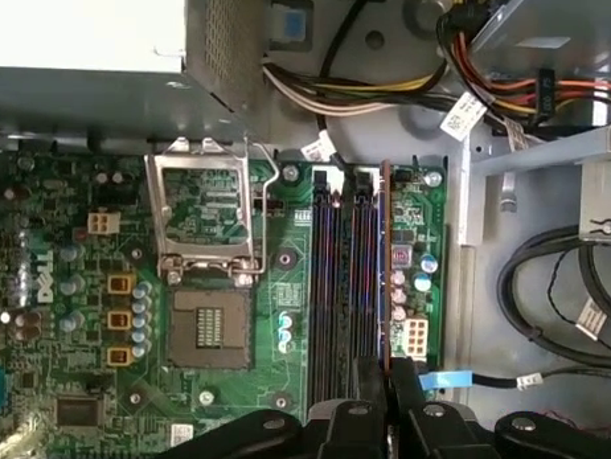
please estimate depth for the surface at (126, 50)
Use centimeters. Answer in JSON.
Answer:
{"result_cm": 12.4}
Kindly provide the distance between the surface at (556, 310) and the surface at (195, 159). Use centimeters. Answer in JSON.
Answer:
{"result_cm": 19.4}
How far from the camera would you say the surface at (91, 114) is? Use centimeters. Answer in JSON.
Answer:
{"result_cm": 19.8}
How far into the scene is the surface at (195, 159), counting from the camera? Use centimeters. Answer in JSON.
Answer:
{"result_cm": 24.2}
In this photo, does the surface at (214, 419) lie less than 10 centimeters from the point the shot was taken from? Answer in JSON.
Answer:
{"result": false}
